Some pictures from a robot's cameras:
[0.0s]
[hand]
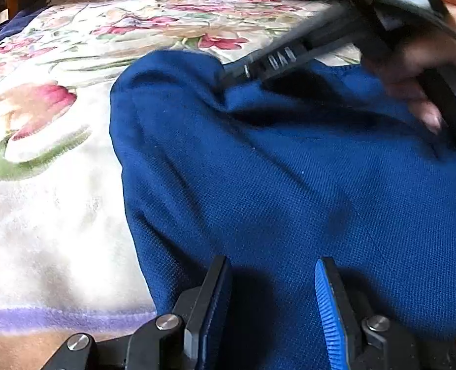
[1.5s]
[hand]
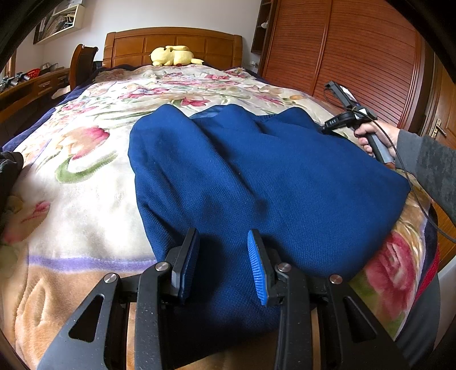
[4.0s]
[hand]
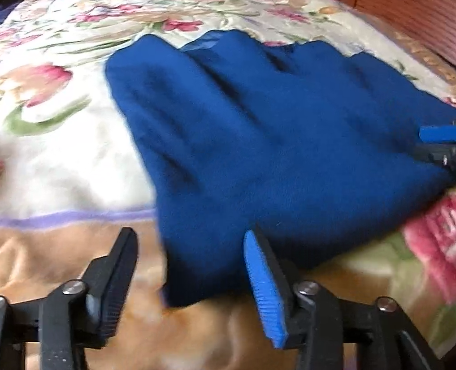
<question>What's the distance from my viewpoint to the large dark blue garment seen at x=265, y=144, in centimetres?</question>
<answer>18.8 cm</answer>
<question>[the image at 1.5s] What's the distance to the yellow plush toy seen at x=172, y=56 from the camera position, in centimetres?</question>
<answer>109.8 cm</answer>
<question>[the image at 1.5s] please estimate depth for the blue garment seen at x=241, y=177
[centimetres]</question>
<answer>15.6 cm</answer>
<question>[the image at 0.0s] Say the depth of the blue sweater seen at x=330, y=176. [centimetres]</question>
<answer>14.5 cm</answer>
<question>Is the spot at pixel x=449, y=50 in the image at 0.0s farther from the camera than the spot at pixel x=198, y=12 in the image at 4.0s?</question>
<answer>no</answer>
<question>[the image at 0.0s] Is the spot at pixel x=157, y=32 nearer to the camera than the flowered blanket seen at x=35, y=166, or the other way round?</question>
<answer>the flowered blanket seen at x=35, y=166</answer>
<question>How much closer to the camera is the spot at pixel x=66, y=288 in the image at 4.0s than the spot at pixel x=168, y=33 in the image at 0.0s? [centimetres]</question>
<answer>44.6 cm</answer>
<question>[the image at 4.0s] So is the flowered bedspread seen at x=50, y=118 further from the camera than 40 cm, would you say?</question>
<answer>no</answer>
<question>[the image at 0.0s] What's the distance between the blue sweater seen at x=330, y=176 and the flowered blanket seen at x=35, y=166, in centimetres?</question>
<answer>21.0 cm</answer>
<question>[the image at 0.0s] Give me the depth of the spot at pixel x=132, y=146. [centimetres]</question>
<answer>16.6 cm</answer>
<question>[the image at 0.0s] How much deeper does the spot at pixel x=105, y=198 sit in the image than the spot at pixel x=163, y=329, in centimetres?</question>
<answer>10.7 cm</answer>
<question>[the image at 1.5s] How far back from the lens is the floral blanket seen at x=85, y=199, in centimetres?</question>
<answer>14.9 cm</answer>
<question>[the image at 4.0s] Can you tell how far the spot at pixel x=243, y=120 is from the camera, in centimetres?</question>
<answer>20.3 cm</answer>
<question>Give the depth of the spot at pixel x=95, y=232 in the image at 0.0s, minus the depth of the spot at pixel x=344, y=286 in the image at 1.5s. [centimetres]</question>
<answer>10.4 cm</answer>
